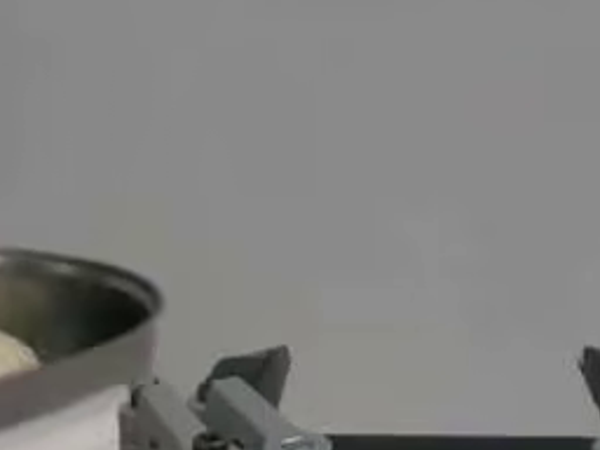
The surface at 498,73 lies at a distance from the surface at 495,362 of about 21.0 cm.
Taking depth into account, the surface at 423,343 and the surface at 514,378 are 7.3 cm apart.
In this image, the depth of the surface at 514,378 is roughly 55.1 cm.
Seen from the camera, of the surface at 476,123 and the surface at 41,416 the further one is the surface at 476,123.
The range from the camera to the surface at 423,343 is 58.1 cm.
Relative to the camera, the surface at 498,73 sits at a depth of 53.0 cm.
From the lens, the surface at 495,362 is about 55.6 cm away.
The estimated distance from the surface at 437,31 to the surface at 476,123 is 7.4 cm.
